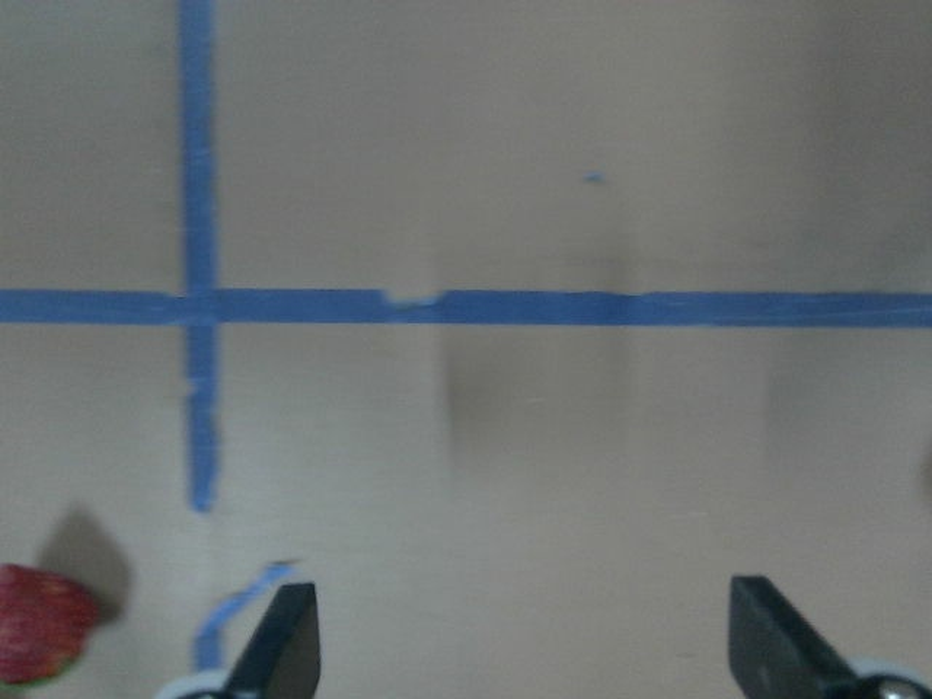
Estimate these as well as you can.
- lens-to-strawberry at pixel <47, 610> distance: 188 mm
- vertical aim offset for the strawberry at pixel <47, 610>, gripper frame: 17 mm down
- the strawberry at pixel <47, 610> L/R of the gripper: Left
